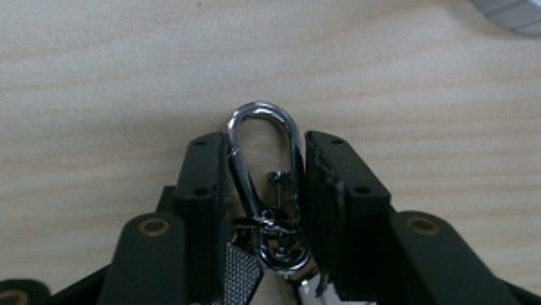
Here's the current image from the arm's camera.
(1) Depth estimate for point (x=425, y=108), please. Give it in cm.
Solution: 12.6cm
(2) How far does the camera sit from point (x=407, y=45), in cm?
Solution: 12.3cm
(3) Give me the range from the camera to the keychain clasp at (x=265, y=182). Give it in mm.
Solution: 100mm
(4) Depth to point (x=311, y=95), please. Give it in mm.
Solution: 118mm
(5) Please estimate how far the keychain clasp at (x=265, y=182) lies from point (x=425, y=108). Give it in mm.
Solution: 60mm
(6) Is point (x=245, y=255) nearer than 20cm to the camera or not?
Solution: yes
